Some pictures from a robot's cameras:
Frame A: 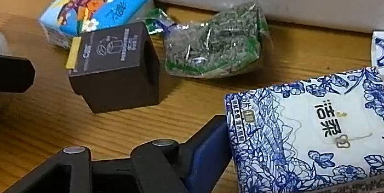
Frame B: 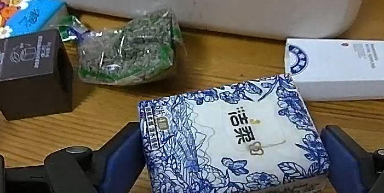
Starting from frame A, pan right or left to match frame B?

right

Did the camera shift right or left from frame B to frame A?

left

